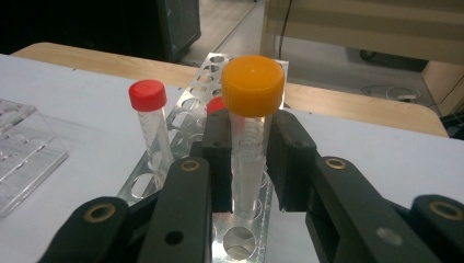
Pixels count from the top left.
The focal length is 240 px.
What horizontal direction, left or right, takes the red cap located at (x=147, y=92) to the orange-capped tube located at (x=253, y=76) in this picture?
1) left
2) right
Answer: 2) right
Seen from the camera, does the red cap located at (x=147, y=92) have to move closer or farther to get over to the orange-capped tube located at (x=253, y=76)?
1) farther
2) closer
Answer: 2) closer
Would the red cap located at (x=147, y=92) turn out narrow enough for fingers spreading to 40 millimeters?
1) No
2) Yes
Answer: 2) Yes
